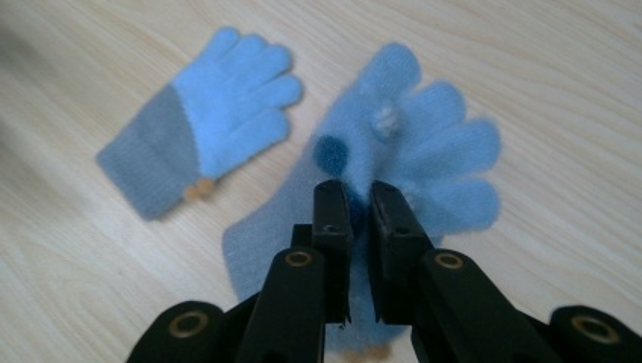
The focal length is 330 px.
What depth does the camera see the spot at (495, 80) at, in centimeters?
21.3 cm

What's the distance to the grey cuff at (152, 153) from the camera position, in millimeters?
197 mm

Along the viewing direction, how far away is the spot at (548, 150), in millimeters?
203 mm

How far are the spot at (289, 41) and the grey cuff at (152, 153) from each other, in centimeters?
11.6 cm

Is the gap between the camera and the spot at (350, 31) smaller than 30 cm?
Yes

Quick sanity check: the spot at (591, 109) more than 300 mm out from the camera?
No

